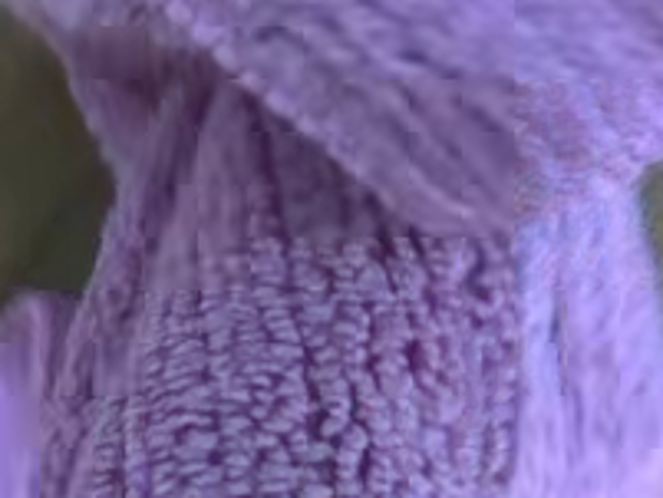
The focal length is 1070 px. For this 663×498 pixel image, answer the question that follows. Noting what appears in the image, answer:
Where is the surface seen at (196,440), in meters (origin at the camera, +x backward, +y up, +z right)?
(-0.096, -0.017, -0.012)

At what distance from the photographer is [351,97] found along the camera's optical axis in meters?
0.110

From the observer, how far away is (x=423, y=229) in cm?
11.2

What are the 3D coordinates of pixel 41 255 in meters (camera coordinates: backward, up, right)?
(-0.171, -0.001, -0.048)

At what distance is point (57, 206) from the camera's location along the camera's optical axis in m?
0.172

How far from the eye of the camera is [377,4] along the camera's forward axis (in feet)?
0.361

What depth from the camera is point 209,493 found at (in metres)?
0.093

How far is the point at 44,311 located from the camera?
16.6 cm

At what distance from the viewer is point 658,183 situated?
18.6 cm

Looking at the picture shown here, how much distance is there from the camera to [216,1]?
0.109 meters

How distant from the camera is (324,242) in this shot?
109 millimetres

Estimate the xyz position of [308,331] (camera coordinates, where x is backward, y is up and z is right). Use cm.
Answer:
(-10.4, -0.8, -0.3)
